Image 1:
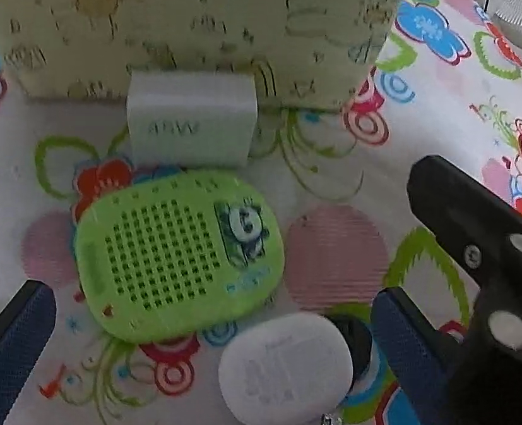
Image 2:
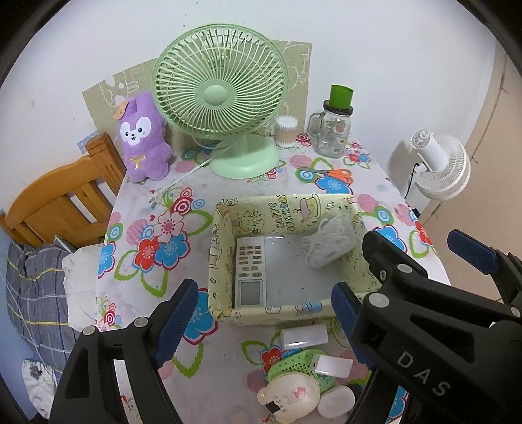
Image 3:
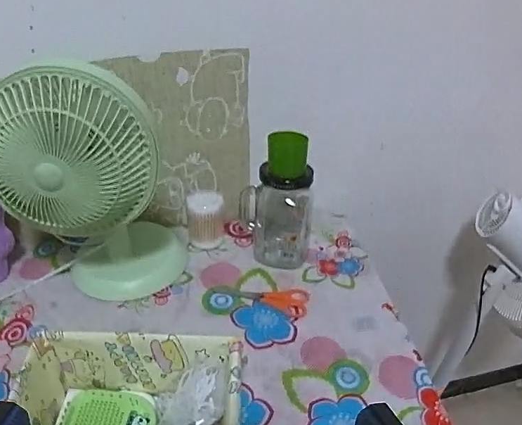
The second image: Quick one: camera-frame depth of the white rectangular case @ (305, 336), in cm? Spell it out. Twenty-two centimetres
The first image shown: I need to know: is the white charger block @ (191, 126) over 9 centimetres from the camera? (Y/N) Y
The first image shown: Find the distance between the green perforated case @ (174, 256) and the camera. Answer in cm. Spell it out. Seventeen centimetres
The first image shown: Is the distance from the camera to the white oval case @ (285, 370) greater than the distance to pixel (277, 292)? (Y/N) N
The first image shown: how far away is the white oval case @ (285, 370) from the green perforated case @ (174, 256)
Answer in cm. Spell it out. Seven centimetres
